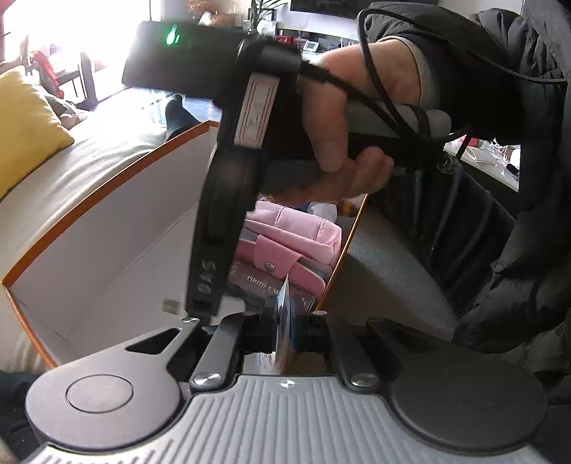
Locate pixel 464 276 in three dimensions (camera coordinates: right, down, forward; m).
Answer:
(0.210, 0.047, 0.267)

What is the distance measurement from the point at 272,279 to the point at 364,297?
11.6 centimetres

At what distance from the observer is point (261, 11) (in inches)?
67.58

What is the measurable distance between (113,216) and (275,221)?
6.33 inches

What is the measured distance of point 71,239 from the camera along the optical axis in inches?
6.96

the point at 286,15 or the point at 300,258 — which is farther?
the point at 286,15

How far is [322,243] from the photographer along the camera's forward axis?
0.687 feet

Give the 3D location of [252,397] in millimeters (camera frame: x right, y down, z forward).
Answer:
(-9, 37, 53)

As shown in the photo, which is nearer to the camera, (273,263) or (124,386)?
(124,386)

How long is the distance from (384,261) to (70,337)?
36.0cm

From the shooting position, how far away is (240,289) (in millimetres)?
205

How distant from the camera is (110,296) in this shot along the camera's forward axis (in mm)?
221

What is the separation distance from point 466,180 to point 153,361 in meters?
0.345

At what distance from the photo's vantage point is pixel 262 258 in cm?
20.3

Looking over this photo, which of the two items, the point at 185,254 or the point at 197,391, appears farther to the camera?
the point at 185,254

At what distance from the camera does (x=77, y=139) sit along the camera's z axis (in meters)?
0.446

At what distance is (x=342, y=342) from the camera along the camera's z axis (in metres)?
0.076
